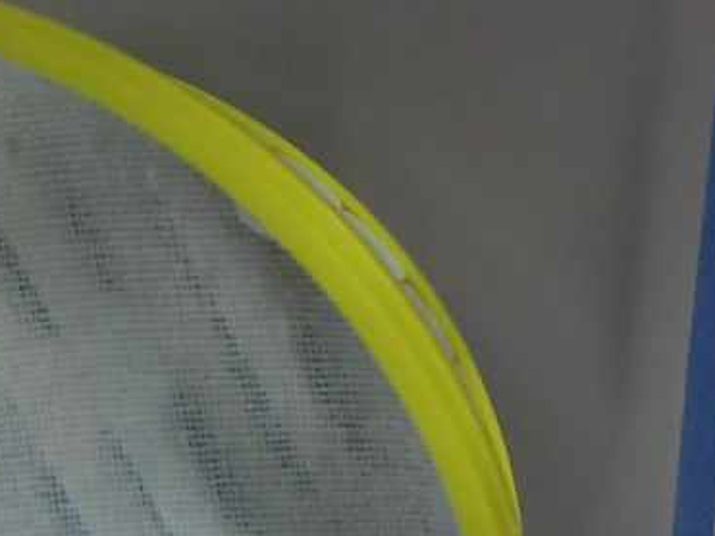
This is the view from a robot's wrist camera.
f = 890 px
<question>quick q: the point at (268, 4) under 10 centimeters from the cam? (yes/no)</question>
<answer>No</answer>
<question>How much distance separates the camera from the point at (532, 382)? Tell me briefly.</question>
<answer>21.2 centimeters from the camera.</answer>
<question>Which has more distance from the camera: the point at (384, 243) or the point at (513, 442)? Tell me briefly.</question>
<answer>It's the point at (513, 442).</answer>
<question>depth of the point at (324, 29)
Tell me briefly.</question>
<answer>About 21.3 centimeters from the camera.</answer>
<question>What distance separates the point at (72, 103) from the camera? Tell me briefly.</question>
<answer>15.5 centimeters or so.</answer>
